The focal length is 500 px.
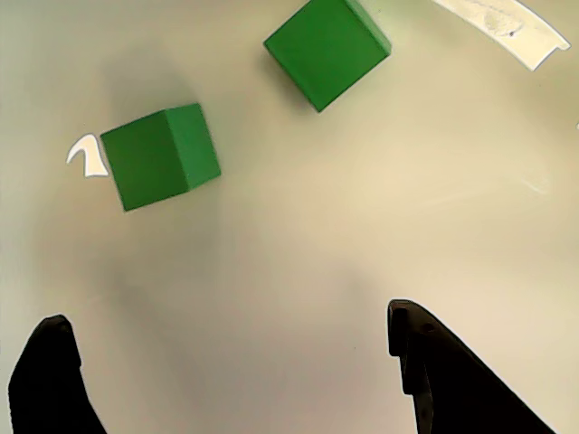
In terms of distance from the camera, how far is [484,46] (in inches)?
4.85

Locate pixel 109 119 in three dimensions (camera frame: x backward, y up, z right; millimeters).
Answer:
(-145, 31, -70)

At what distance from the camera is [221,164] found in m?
0.144

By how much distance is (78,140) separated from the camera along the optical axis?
0.150m

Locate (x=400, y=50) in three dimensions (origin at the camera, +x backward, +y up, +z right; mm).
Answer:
(-128, 45, 20)

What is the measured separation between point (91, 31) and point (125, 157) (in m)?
0.056

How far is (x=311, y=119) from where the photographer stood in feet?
0.450

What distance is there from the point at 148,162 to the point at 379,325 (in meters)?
0.083

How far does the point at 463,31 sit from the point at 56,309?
0.180 m

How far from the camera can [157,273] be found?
16.0 centimetres

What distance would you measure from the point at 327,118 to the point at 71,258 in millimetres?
111

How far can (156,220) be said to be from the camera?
15.5 cm

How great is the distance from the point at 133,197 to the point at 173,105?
0.033m

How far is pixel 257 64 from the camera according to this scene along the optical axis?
134mm

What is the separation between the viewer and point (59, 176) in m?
0.156

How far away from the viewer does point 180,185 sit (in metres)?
0.121

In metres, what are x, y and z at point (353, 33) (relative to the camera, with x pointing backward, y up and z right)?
(-0.110, 0.043, 0.006)

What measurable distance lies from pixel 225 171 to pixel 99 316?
0.082m
